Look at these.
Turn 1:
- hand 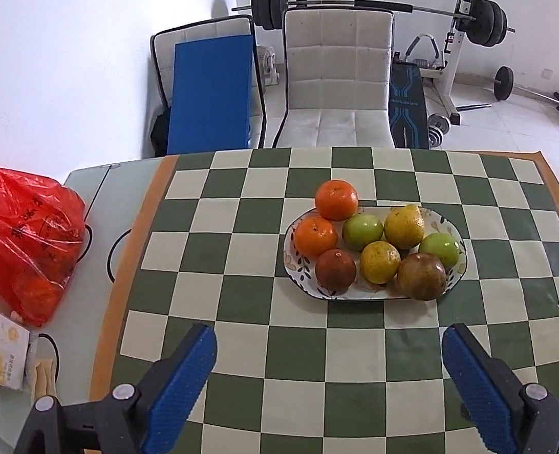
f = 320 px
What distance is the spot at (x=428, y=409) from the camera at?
approximately 31.7 centimeters
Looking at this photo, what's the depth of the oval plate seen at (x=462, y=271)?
approximately 39.2 centimeters
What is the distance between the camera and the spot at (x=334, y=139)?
approximately 106.2 centimeters
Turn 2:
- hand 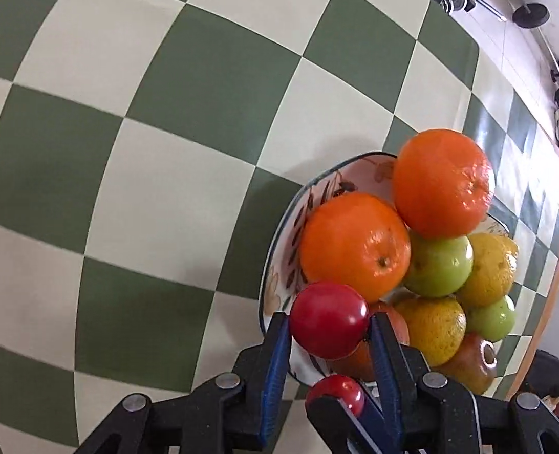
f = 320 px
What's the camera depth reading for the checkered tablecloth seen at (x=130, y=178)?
approximately 15.0 centimeters
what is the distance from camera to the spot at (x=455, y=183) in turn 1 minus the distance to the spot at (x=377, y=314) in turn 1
approximately 11.4 centimeters
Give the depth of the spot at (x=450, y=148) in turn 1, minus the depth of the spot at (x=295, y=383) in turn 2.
135.2 centimeters
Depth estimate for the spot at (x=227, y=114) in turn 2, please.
approximately 16.4 centimeters
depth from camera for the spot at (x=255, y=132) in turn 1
approximately 114.6 centimeters
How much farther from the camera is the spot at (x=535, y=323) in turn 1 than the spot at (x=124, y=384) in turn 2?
18.4 centimeters
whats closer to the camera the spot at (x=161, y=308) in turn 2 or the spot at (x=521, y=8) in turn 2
the spot at (x=161, y=308) in turn 2
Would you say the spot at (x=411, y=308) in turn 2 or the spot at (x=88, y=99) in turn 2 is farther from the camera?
the spot at (x=411, y=308) in turn 2
